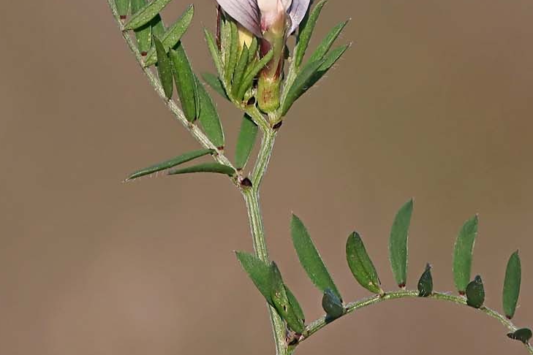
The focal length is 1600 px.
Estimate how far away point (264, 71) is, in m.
0.208
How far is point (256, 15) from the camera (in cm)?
20.9
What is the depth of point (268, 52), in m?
0.209
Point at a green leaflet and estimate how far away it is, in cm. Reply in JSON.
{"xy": [400, 242], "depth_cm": 21.7}
